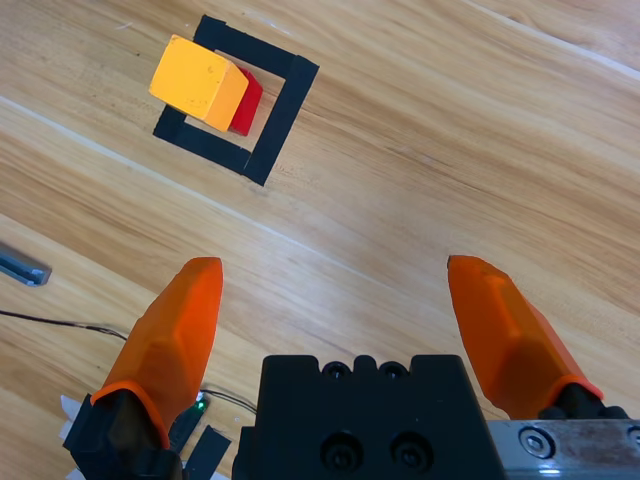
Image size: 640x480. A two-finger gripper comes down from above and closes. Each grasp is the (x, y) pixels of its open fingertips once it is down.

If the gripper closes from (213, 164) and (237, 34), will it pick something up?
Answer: Yes

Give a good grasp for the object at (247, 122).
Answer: [[204, 38], [213, 149]]

